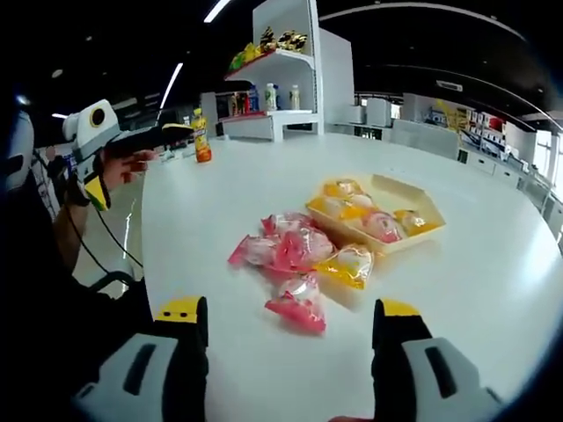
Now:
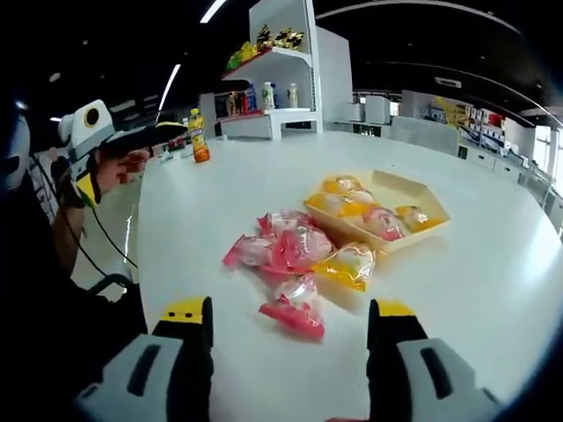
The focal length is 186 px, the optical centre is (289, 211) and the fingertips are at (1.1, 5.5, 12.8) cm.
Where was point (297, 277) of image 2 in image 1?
[300, 275]
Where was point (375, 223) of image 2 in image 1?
[373, 226]
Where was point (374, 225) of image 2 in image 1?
[372, 228]
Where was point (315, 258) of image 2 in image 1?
[316, 258]
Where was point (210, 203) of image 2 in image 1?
[213, 203]
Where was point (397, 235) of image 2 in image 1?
[394, 237]
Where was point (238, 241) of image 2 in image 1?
[243, 241]
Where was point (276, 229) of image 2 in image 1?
[280, 231]
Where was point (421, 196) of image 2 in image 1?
[419, 200]
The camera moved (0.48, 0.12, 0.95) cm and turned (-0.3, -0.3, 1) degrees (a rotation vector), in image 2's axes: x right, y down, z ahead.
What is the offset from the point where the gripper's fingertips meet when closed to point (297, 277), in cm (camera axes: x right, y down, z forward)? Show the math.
In image 1: (300, 275)
Lens distortion: small
Without the rotation = (300, 275) rotated by (0.3, 0.3, -1) degrees = (302, 274)
Disparity in x = 302 - 297 = 5 px, too small to triangulate
Depth by eye ≈ 14.2 cm
Right of the camera ≈ 0.6 cm
Down from the camera ≈ 5.3 cm
From the fingertips = (right, down, depth) - fingertips = (0.6, 5.3, 14.2) - (1.1, 5.5, 12.8) = (-0.5, -0.2, 1.4) cm
Would the fingertips close on that exact spot? maybe
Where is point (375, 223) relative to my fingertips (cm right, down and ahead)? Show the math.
In image 1: (373, 226)
Lens distortion: small
Without the rotation = (373, 226) rotated by (0.3, 0.3, -1) degrees = (374, 224)
Disparity in x = 374 - 375 = -1 px, too small to triangulate
Depth by eye ≈ 18.7 cm
Right of the camera ≈ 9.3 cm
Down from the camera ≈ 1.3 cm
From the fingertips = (right, down, depth) - fingertips = (9.3, 1.3, 18.7) - (1.1, 5.5, 12.8) = (8.2, -4.2, 5.9) cm
Would the fingertips close on that exact spot? no
